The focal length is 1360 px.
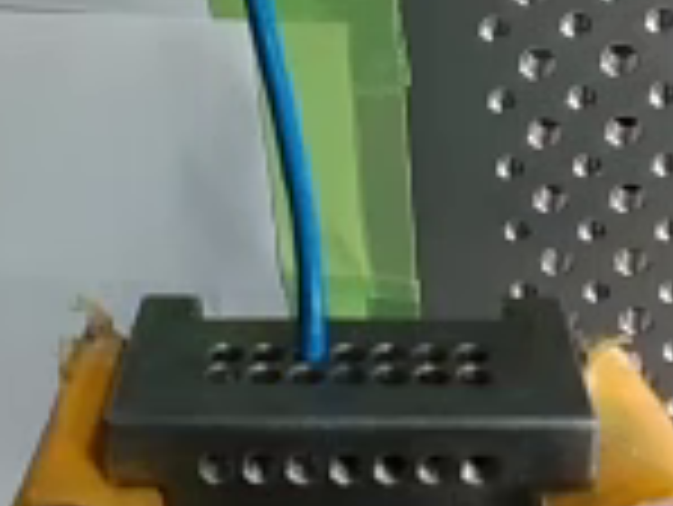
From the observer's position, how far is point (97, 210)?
0.409 meters

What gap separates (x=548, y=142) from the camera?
1.159 feet

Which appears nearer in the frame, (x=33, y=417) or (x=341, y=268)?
(x=341, y=268)

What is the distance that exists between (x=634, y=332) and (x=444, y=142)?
0.254ft

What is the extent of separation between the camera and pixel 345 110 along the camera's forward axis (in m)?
0.361

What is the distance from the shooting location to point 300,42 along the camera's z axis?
0.353 metres

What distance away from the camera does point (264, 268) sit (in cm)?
40.1

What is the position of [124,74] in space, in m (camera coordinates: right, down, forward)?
(-0.059, -0.049, 0.374)

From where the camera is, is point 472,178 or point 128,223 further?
point 128,223

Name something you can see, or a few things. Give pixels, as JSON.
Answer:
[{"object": "blue cable", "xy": [268, 38]}]

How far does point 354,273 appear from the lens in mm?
391

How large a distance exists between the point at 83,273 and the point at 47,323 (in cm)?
3.0

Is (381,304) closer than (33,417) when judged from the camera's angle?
Yes

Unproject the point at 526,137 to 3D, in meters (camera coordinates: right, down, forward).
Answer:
(0.049, -0.030, 0.353)

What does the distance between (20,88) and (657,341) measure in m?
0.194

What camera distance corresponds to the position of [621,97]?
1.115 feet

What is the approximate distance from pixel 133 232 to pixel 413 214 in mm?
89

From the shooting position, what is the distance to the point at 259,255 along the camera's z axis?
39.8 centimetres
